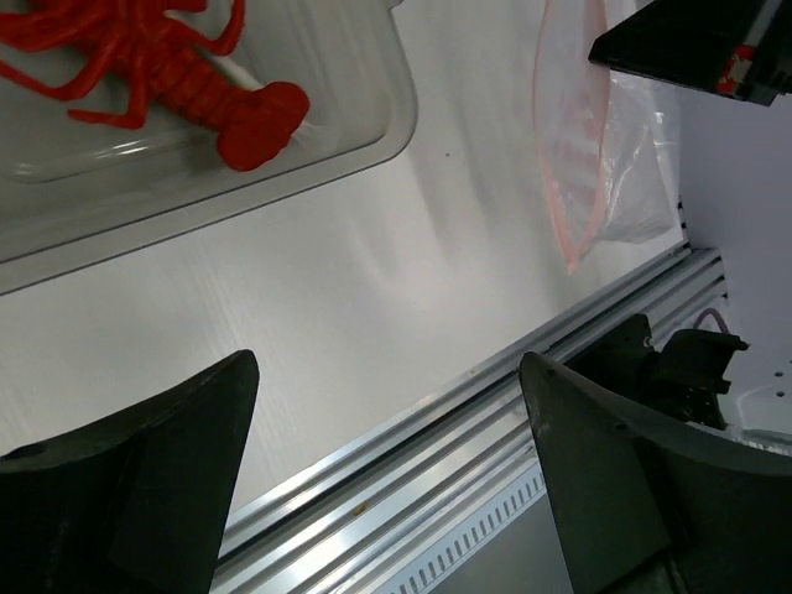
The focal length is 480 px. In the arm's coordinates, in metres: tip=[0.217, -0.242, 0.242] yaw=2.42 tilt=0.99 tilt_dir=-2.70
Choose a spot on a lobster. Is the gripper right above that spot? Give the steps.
Lobster: pixel (128, 37)
Where the gripper would land: (227, 327)
Error right in the picture: about -0.069 m
Error up in the picture: about 0.168 m
Picture right, in the arm's axes = (cos(yaw), sin(yaw)) = (cos(2.42), sin(2.42)) = (-0.751, 0.661)
Picture up, in the arm's axes = (-sin(yaw), cos(yaw)) = (-0.661, -0.751)
Move = error right * picture right + error up * picture up = -0.069 * (-0.751, 0.661) + 0.168 * (-0.661, -0.751) = (-0.059, -0.172) m
Target = tip + move = (0.217, -0.242) + (-0.059, -0.172) = (0.158, -0.414) m
Length of the move = sqrt((-0.059)^2 + (-0.172)^2) = 0.182 m
Lined up (within 0.02 m)? 0.182 >= 0.02, so no
